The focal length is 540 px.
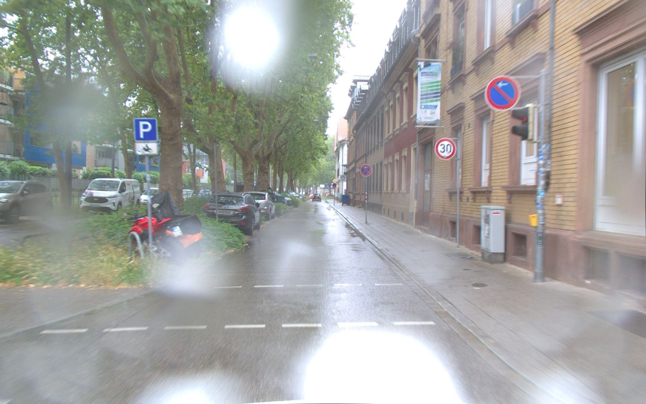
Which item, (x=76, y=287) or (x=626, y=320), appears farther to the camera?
(x=76, y=287)

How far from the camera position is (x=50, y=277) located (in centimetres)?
950

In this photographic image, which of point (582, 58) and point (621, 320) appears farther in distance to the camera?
point (582, 58)

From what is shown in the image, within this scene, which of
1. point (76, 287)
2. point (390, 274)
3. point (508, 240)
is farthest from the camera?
point (508, 240)

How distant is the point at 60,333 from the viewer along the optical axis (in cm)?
628

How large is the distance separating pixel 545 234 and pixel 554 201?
0.80m

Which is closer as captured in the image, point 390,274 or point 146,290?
point 146,290

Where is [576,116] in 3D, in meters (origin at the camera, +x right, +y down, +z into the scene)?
(4.18, -1.32, 9.16)

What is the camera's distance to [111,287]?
9352 mm

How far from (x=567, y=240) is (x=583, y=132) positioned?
1.75 metres

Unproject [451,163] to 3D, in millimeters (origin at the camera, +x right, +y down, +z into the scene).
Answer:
(4001, -1080, 17701)

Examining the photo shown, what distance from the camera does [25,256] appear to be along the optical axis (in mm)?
9699

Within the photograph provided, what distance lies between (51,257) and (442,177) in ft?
41.4

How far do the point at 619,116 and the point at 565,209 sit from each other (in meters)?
1.72

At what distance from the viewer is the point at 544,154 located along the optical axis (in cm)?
1030

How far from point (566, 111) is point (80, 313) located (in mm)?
8350

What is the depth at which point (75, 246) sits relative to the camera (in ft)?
35.6

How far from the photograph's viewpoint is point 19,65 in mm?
7703

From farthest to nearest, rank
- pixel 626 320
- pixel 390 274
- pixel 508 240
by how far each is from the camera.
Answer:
1. pixel 508 240
2. pixel 390 274
3. pixel 626 320

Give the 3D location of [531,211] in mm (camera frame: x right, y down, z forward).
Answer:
(4157, 243, 11094)

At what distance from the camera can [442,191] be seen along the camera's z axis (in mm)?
18751

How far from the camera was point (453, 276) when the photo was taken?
10.5 metres

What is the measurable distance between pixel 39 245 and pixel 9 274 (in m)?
1.57
